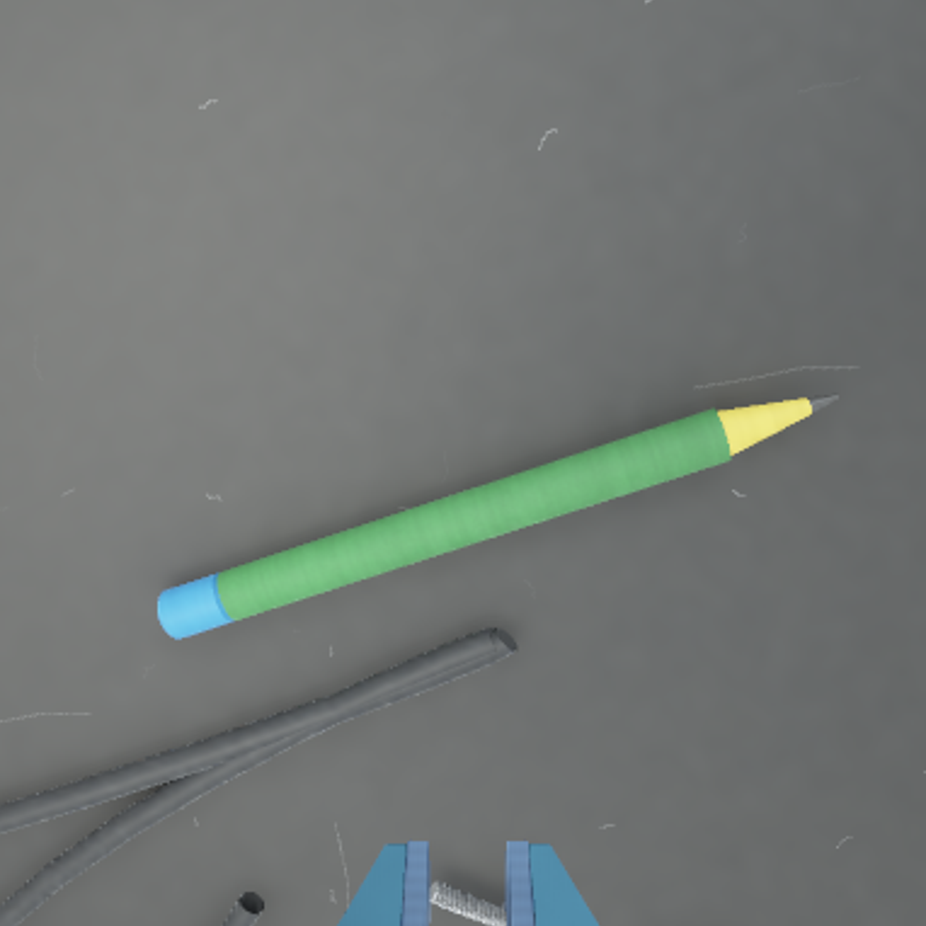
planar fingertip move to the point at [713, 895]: Right 59 mm, down 96 mm.
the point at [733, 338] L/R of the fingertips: Right.
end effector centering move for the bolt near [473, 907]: Right 2 mm, down 91 mm.
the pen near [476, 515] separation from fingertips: 79 mm.
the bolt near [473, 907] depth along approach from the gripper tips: 79 mm.
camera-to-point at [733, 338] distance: 175 mm.
